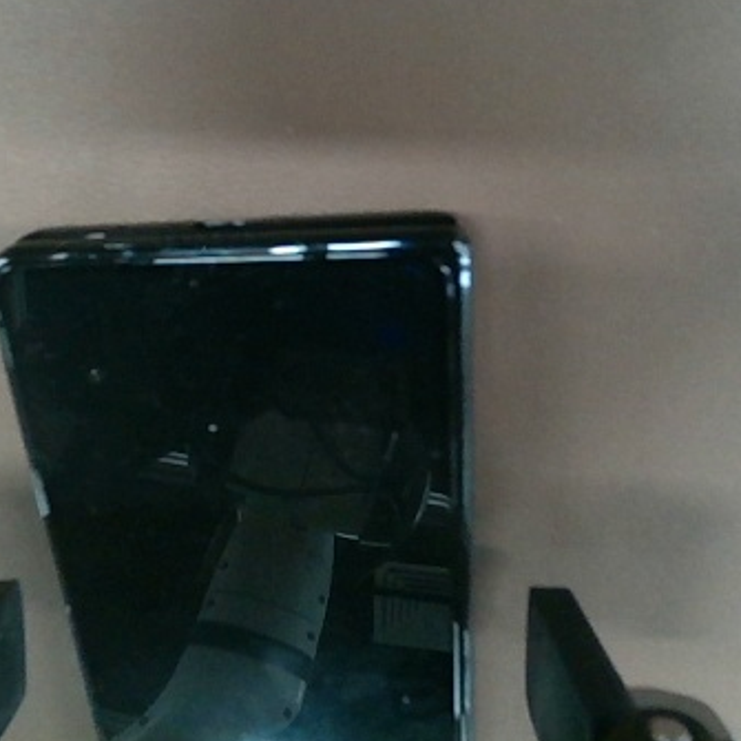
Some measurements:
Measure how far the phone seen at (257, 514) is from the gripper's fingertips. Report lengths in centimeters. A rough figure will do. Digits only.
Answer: 3
